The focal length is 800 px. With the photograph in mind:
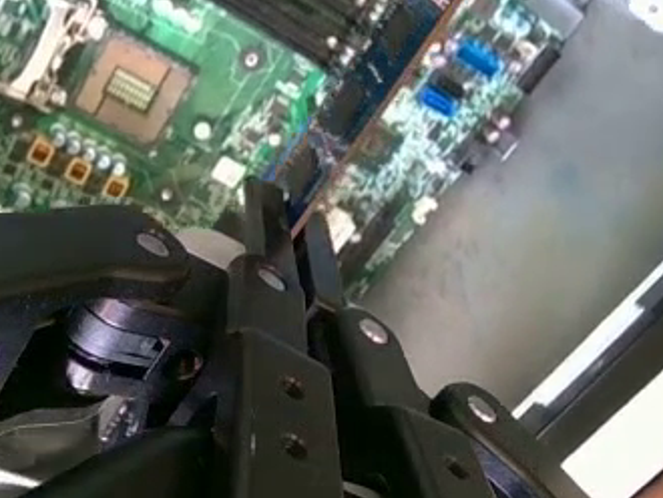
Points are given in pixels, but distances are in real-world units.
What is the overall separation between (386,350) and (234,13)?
23.5cm

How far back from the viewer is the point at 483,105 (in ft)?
1.232

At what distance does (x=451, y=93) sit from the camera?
361 mm

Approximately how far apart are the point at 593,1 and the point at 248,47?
15.5cm

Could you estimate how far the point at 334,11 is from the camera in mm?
333

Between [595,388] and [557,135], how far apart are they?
12.8cm

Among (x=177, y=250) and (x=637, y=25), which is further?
(x=637, y=25)

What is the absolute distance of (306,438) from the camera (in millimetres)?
85

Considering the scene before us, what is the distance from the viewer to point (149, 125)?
34.5 centimetres

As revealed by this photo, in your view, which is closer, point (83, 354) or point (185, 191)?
point (83, 354)

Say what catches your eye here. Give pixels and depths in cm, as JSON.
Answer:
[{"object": "ram", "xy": [382, 71], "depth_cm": 14.8}]

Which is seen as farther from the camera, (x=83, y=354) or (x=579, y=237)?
(x=579, y=237)

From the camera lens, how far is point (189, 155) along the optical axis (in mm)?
359

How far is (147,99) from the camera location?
0.340 meters

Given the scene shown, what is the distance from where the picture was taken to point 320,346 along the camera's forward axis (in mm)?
124

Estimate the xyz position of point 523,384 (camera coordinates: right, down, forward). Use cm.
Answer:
(7.2, 5.1, 30.9)

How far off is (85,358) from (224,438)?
1.21 inches

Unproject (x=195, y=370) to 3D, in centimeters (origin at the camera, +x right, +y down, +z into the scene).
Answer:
(-2.0, 1.8, 11.3)
